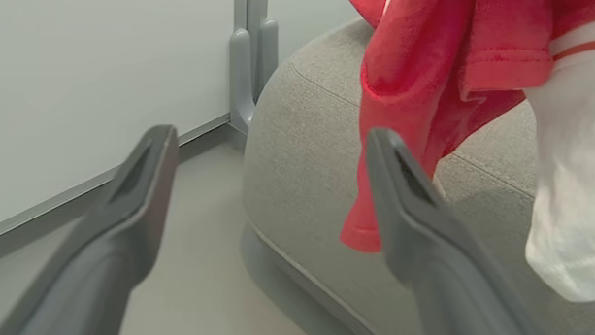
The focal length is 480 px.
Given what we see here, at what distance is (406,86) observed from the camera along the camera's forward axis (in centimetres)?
22.1

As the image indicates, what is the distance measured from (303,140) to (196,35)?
0.336m

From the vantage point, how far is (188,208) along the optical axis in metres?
0.775

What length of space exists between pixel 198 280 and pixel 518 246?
0.438m

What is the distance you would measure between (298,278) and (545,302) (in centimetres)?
28.9

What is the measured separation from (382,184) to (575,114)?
0.526 feet

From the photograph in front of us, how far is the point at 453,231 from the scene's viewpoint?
0.082 m

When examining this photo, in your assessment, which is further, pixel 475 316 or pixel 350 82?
pixel 350 82

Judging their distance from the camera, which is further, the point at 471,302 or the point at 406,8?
the point at 406,8

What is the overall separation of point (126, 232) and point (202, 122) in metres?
0.769

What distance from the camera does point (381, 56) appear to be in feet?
0.699

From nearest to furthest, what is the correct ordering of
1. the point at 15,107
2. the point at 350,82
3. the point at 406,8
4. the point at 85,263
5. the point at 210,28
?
the point at 85,263 < the point at 406,8 < the point at 350,82 < the point at 15,107 < the point at 210,28

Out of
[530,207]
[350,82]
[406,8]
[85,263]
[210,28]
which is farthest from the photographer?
[210,28]

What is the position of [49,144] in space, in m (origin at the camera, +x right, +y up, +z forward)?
(-0.336, 0.031, 0.611)

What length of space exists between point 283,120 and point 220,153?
1.346 ft

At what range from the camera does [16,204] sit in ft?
2.030

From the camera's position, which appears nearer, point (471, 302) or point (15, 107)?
point (471, 302)

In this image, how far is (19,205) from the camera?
62.5cm

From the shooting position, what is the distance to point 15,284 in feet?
2.066

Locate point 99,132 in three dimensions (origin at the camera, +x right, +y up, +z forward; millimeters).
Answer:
(-289, 51, 667)

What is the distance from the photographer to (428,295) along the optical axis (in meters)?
0.079

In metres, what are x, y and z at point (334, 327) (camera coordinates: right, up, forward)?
(0.047, -0.206, 0.640)

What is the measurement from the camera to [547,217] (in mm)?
231
